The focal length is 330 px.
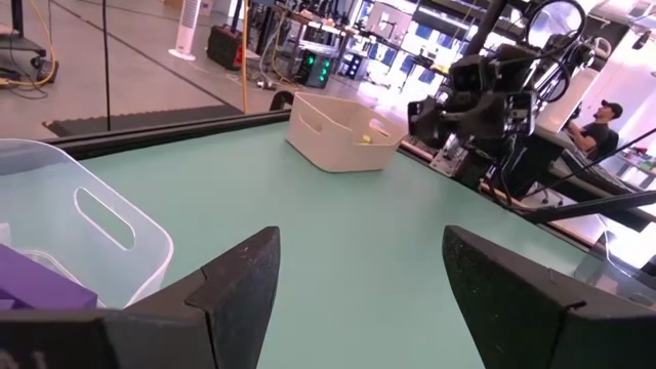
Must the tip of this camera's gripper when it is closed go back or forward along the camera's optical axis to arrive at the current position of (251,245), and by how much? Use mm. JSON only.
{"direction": "back", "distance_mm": 20}

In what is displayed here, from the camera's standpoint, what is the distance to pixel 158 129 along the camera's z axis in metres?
0.41

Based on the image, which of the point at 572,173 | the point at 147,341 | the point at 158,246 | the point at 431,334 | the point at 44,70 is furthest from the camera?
the point at 44,70

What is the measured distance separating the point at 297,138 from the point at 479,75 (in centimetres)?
28.9

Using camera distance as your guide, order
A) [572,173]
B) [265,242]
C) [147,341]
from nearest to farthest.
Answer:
[147,341], [265,242], [572,173]

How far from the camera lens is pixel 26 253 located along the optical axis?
8.90 inches

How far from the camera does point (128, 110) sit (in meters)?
2.23

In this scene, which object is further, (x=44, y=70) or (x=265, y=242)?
(x=44, y=70)

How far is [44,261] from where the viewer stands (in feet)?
0.74

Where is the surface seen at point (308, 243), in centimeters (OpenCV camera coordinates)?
(-2.4, 5.9, 35.4)

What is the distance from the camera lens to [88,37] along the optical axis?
308.4cm

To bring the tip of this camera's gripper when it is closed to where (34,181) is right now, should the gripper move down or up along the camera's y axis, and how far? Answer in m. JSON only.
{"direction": "up", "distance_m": 0.023}

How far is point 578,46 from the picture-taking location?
0.61 meters

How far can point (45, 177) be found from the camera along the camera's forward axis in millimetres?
211

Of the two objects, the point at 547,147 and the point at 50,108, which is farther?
the point at 50,108

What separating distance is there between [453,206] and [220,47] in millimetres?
4030

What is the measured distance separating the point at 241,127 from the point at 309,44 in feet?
13.83

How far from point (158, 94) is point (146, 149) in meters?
2.60

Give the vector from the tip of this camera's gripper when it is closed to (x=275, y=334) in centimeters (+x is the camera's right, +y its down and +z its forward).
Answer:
(-5.1, 9.0, 13.6)

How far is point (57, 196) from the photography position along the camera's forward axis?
214 mm

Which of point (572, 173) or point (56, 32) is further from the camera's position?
point (56, 32)

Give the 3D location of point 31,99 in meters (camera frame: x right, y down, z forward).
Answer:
(-1.737, -0.509, 1.903)

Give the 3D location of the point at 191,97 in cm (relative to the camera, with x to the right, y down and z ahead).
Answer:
(-118.6, -76.3, 280.7)

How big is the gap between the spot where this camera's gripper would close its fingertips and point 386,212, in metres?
0.38

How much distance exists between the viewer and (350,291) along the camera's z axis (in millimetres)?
314

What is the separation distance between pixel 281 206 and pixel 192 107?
2.58 meters

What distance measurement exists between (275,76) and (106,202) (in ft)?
14.63
